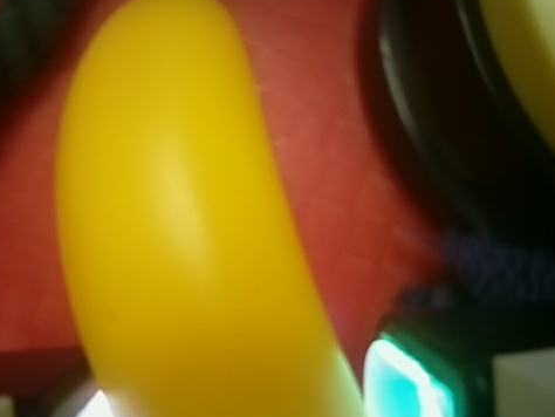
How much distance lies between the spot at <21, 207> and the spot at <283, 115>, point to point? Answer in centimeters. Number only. 5.3
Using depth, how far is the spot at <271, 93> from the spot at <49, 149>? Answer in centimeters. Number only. 4.4
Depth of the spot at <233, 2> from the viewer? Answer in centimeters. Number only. 7.8
